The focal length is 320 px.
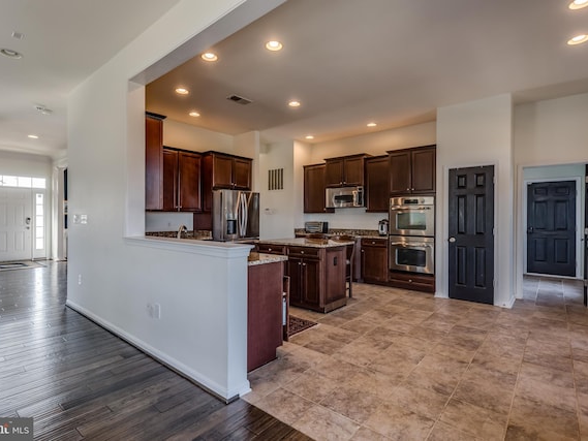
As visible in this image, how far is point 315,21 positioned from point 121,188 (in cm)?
245

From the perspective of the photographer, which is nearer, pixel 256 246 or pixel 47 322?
pixel 47 322

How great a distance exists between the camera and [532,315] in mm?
4180

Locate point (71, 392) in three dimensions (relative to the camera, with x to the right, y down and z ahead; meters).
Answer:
(-1.56, 1.21, 2.27)

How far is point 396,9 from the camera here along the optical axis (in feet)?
8.70

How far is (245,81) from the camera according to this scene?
4043 mm

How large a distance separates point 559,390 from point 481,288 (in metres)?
2.51

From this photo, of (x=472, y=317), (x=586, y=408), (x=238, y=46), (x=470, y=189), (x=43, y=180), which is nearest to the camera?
(x=586, y=408)

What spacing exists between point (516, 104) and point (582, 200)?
3096 millimetres

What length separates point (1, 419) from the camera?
6.49 feet

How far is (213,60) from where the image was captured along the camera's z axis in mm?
3487

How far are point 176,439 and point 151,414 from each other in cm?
32

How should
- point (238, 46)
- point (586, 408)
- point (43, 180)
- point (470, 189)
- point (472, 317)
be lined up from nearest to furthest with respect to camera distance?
point (586, 408), point (238, 46), point (472, 317), point (470, 189), point (43, 180)

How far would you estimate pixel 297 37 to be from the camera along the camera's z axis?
3060 millimetres

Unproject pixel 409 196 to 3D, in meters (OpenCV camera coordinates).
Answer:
(1.97, -0.41, 5.51)

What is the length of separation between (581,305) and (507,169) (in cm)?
223

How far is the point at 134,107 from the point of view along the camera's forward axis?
328 cm

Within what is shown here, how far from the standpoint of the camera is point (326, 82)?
13.4 feet

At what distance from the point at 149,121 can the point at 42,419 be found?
3037mm

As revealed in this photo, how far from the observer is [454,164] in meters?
5.01

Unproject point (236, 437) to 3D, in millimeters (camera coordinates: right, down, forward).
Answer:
(-331, 1239, 1843)

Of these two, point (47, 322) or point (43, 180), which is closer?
point (47, 322)

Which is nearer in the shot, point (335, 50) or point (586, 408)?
point (586, 408)
